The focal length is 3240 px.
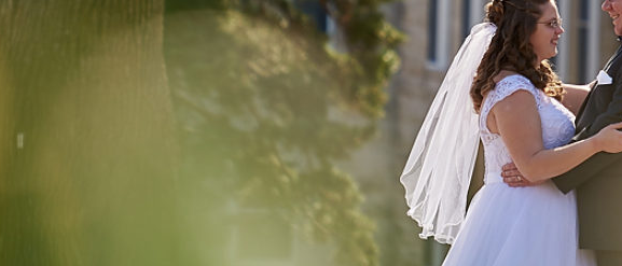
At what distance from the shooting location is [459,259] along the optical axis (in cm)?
1256

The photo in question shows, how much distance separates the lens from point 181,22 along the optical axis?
86.3 ft

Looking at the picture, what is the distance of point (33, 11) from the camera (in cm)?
1621

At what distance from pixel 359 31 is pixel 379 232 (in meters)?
10.1

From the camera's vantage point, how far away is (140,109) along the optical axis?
54.5ft

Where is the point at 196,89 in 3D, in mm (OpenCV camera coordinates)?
(-954, -361, 27094)

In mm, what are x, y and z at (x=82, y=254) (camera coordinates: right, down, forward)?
(-1143, 609, 16267)

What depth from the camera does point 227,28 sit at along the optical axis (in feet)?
88.3

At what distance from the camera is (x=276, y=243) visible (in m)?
36.8

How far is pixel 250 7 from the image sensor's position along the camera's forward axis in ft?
90.4

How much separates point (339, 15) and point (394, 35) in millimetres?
824

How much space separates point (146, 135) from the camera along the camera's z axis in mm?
16663

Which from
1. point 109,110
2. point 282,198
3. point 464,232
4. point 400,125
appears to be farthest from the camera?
point 400,125

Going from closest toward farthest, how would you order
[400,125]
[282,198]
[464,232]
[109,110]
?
[464,232] < [109,110] < [282,198] < [400,125]

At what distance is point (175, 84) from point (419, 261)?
12.0m

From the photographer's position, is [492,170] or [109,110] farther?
[109,110]

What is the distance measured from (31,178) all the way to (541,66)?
432 centimetres

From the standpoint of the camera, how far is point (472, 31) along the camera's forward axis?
13.4 meters

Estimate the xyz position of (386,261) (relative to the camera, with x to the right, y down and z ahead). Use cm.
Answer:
(88, 150, 3783)

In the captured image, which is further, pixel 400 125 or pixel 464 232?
pixel 400 125

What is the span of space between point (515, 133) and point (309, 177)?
51.1ft

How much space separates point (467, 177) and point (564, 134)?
1148 millimetres

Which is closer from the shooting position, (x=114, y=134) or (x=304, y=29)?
(x=114, y=134)
